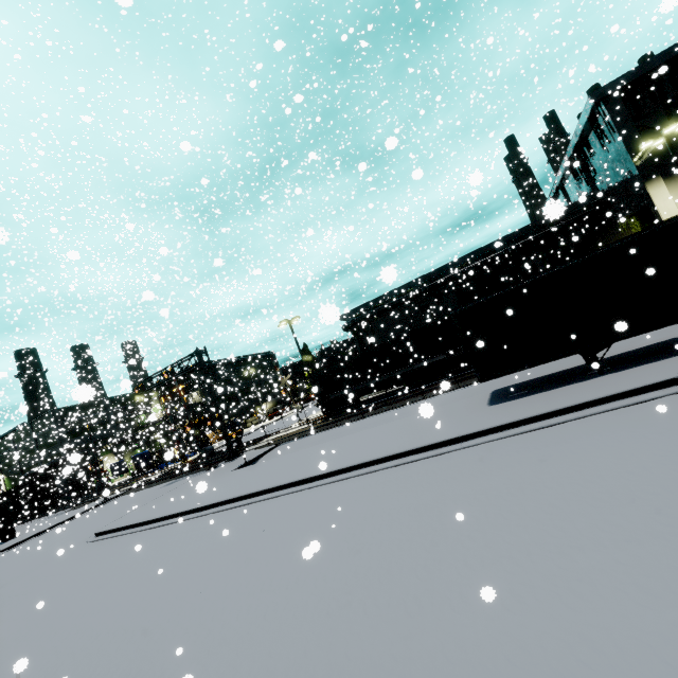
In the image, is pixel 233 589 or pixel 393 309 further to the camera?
pixel 393 309

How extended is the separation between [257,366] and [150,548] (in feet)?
224

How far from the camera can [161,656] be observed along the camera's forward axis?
18.3 ft

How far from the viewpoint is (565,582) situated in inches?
157

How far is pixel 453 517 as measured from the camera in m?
6.33

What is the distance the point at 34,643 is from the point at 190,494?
33.6 ft

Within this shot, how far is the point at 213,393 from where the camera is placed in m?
25.9

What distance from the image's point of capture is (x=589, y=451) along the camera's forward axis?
22.3 ft

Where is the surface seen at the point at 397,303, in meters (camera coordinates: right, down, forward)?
(7.30, -4.40, 42.06)

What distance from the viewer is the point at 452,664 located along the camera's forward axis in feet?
11.6

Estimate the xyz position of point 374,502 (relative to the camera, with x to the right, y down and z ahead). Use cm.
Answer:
(88, 405, 840)

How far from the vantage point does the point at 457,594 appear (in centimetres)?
443

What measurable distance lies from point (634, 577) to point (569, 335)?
8.76 metres

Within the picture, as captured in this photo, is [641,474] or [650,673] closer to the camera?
[650,673]

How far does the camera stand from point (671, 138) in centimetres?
2412

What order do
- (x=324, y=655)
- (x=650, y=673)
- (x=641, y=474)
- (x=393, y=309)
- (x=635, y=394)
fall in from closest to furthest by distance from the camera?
1. (x=650, y=673)
2. (x=324, y=655)
3. (x=641, y=474)
4. (x=635, y=394)
5. (x=393, y=309)

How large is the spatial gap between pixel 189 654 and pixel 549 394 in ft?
36.3

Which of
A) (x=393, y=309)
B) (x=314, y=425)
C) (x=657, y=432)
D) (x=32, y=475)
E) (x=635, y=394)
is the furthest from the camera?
(x=32, y=475)

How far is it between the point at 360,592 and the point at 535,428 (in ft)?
20.9

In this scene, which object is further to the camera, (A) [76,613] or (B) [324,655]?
(A) [76,613]

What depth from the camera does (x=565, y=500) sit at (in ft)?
18.2

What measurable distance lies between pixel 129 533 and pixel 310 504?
1107 cm

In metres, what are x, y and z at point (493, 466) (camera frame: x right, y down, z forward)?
(3.57, 2.96, 7.85)
